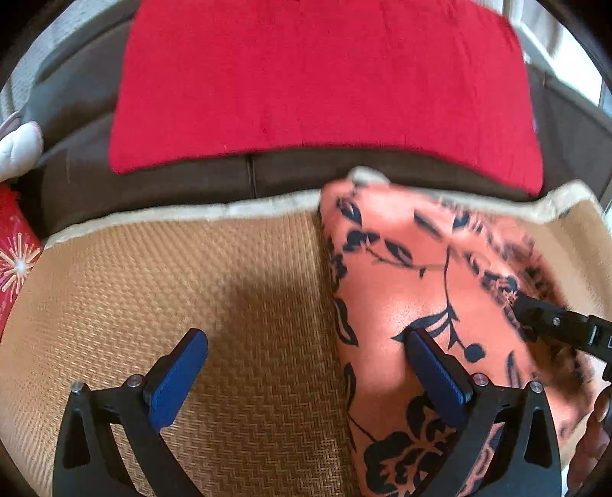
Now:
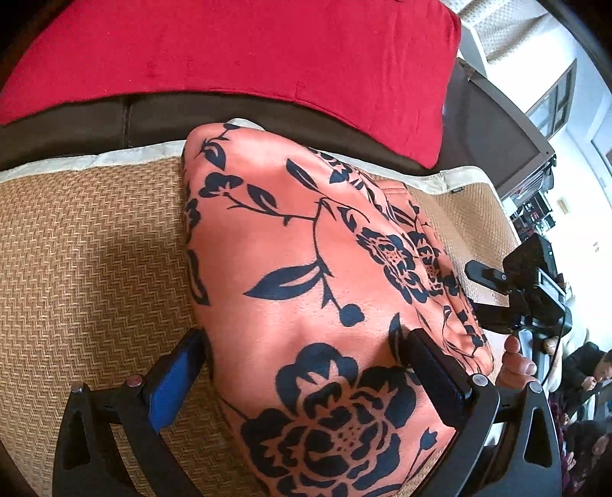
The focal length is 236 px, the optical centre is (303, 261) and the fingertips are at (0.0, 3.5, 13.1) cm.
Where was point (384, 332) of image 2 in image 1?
[501, 368]
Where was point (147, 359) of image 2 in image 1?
[284, 388]
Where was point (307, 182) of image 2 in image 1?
[434, 231]
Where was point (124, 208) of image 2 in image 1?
[264, 256]
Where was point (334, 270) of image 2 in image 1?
[460, 315]
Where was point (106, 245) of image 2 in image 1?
[249, 287]
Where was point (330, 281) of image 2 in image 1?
[457, 325]
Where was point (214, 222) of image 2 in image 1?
[359, 275]
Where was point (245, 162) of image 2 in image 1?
[379, 217]
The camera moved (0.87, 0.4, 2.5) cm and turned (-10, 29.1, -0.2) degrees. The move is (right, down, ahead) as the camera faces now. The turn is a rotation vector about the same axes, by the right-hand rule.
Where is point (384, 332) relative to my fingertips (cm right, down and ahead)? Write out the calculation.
Match in image 1: (501, 368)
Lens distortion: too large to triangulate
Estimated depth ≈ 11.5 cm
Right of the camera ≈ 4.2 cm
Down from the camera ≈ 3.7 cm
Offset = (right, down, depth) - fingertips = (4.2, 3.7, 11.5) - (0.0, 3.5, 13.1) = (4.2, 0.2, -1.6) cm
Between the fingers? maybe
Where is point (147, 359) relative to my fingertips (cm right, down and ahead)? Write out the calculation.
Match in image 1: (284, 388)
Lens distortion: too large to triangulate
Estimated depth ≈ 12.1 cm
Right of the camera ≈ -10.4 cm
Down from the camera ≈ 6.5 cm
Offset = (right, down, depth) - fingertips = (-10.4, 6.5, 12.1) - (0.0, 3.5, 13.1) = (-10.4, 3.0, -1.0) cm
Between the fingers? no
